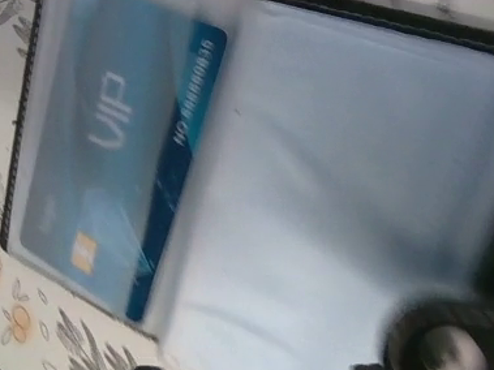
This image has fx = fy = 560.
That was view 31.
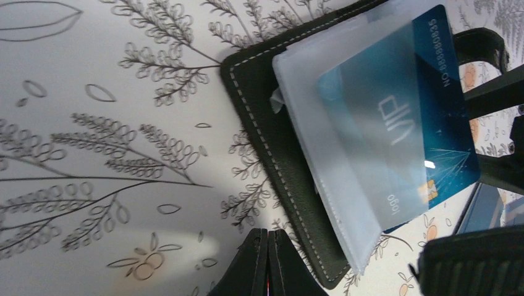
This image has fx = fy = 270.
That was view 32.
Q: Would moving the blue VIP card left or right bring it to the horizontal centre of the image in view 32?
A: left
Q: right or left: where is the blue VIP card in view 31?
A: left
